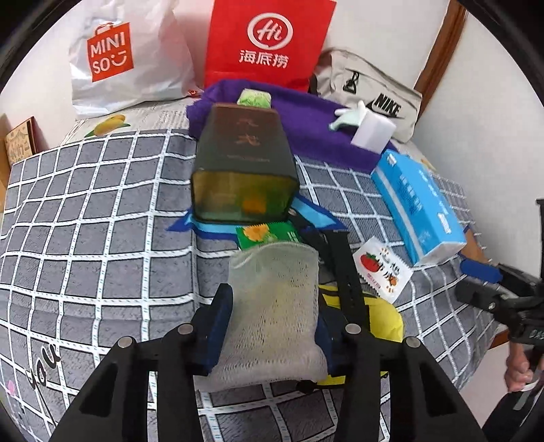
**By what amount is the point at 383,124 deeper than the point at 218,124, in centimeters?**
About 7.2 cm further away.

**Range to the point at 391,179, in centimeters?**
About 24.2 cm.

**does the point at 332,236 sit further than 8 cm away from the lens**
Yes

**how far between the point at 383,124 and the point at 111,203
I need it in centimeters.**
About 35.2 cm.

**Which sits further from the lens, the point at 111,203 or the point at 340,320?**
The point at 111,203 is further.

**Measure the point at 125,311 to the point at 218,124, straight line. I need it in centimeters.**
That's roughly 17.0 cm.

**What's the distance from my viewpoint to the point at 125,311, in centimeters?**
About 11.7 cm.

